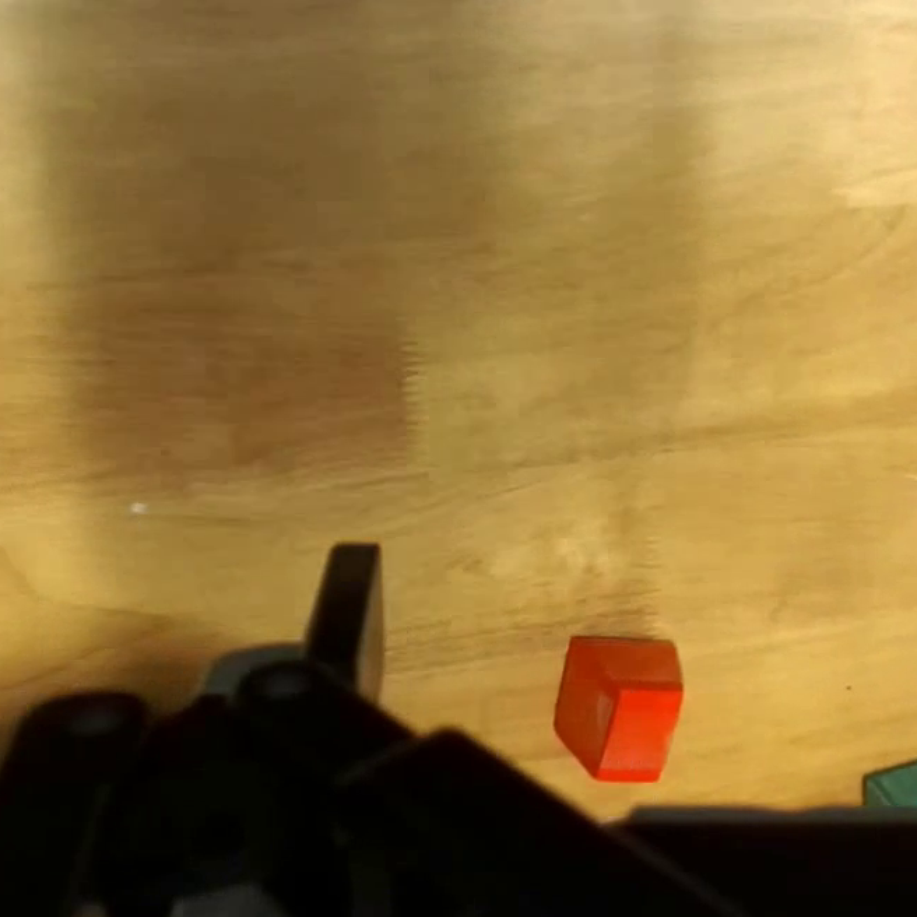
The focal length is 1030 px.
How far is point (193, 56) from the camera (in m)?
0.277
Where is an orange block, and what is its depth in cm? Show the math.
Position in the image: (619, 673)
Endpoints: (614, 781), (621, 640)
Apparent size = √((621 - 614)² + (781 - 640)²) = 141 px
True size ≈ 4.8 cm
Distance from the camera = focal length · true size / apparent size = 1030 · 4.8 / 141 = 35.1 cm
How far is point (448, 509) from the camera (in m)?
0.339
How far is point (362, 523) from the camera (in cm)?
33.6
